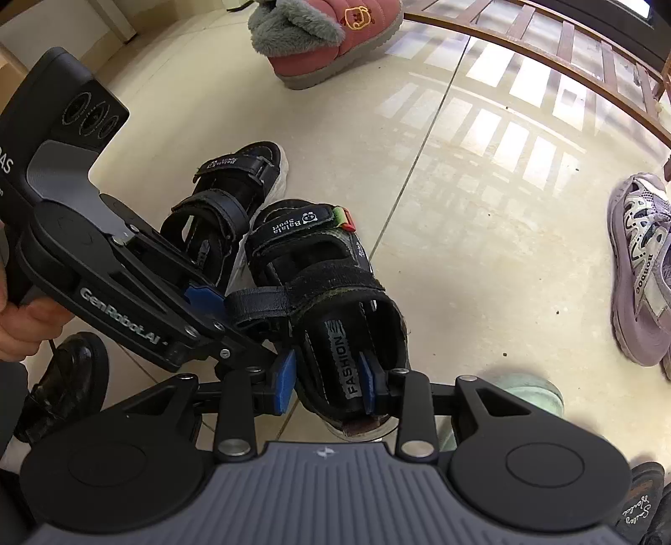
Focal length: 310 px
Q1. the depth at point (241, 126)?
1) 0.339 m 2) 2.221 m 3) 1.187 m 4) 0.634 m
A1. 1)

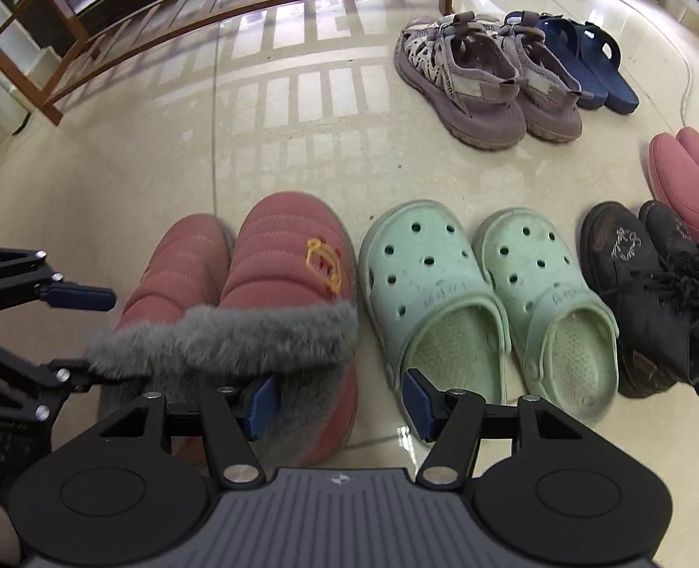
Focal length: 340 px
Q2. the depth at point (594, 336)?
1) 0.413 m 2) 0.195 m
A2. 2)

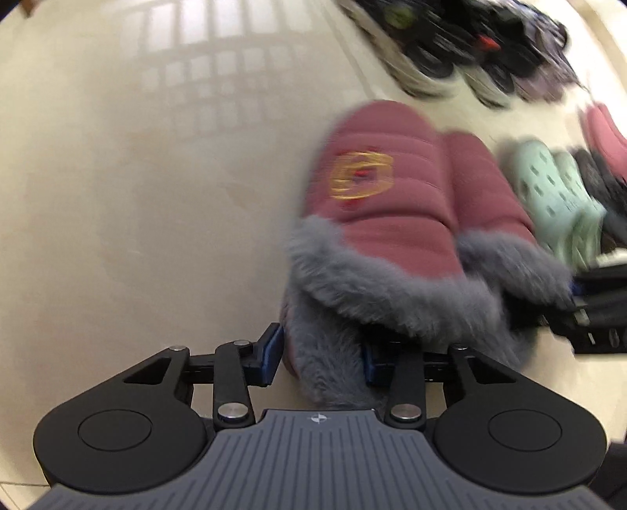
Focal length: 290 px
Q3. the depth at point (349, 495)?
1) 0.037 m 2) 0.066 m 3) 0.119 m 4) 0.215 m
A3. 1)

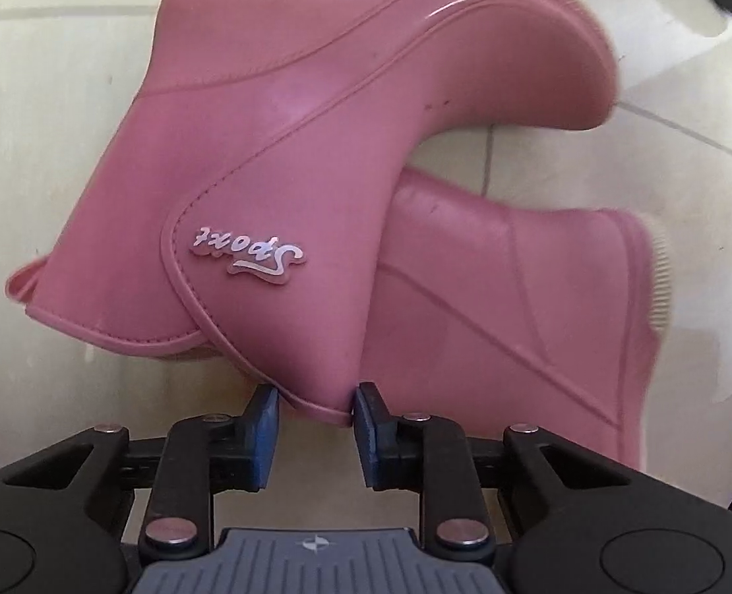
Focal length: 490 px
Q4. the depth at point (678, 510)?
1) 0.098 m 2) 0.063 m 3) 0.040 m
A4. 2)

